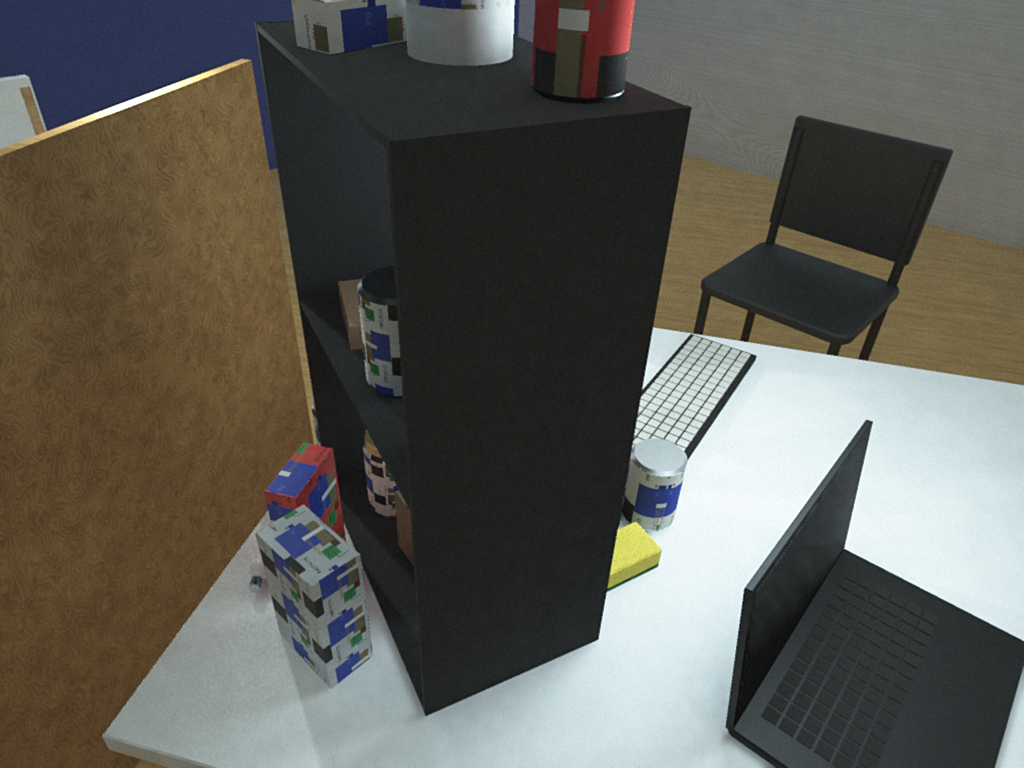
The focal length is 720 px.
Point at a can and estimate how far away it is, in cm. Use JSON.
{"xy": [654, 483], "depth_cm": 93.0}
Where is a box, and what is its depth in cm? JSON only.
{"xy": [317, 593], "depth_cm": 69.2}
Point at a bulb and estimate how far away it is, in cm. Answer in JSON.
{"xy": [256, 574], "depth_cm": 87.6}
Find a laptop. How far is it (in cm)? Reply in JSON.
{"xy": [862, 654], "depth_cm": 82.5}
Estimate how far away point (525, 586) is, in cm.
71.4
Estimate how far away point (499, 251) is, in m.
0.484
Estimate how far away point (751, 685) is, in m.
0.752
